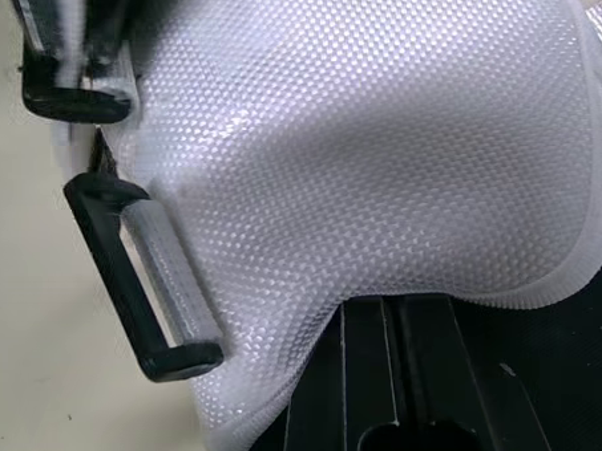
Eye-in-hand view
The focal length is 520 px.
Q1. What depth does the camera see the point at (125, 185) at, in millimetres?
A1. Looks like 79 mm.

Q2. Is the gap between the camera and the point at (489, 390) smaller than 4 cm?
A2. no

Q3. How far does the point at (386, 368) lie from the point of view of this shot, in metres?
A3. Approximately 0.064 m.

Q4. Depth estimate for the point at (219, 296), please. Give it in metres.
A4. Somewhere near 0.080 m.

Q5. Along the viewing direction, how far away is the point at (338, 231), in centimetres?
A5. Estimated at 7.6 cm.

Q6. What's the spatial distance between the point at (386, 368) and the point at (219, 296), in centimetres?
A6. Estimated: 2.9 cm.

